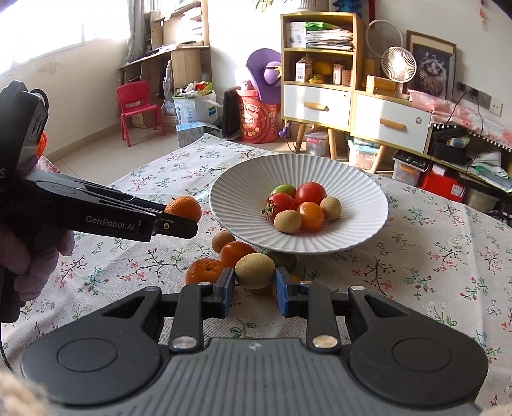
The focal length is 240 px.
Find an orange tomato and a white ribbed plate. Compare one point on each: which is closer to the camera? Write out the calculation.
Orange tomato: at (312, 214), depth ≈ 24.7 cm
White ribbed plate: at (239, 194), depth ≈ 29.4 cm
Compare the depths: 24.7 < 29.4
Closer to the camera: orange tomato
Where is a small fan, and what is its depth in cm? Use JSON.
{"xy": [399, 62], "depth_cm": 79.1}
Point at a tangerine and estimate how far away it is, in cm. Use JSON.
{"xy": [185, 207], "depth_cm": 20.2}
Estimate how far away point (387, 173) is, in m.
1.08
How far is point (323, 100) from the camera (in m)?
1.02
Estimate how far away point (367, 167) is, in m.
1.11
